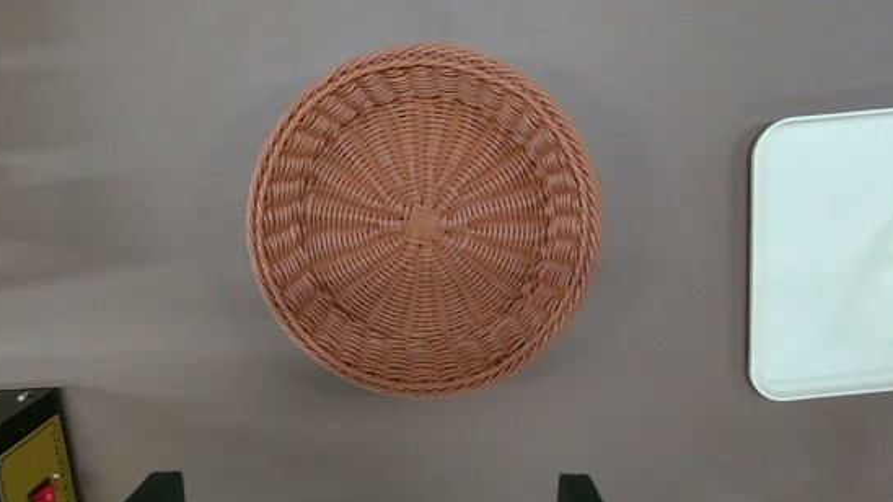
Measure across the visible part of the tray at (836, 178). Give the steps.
Real size ≈ 26.4 cm
Edge pixels: (844, 114), (844, 393)
Size in the image = 393 - 114 = 279 px
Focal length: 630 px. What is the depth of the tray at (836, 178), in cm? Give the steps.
Distance from the camera = focal length · real size / size in the image = 630 · 26.4 / 279 = 59.6 cm
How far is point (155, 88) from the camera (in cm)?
55.3
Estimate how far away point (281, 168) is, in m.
0.523
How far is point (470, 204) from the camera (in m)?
0.560
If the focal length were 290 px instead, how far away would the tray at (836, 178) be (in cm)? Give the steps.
Distance from the camera = focal length · real size / size in the image = 290 · 26.4 / 279 = 27.4 cm
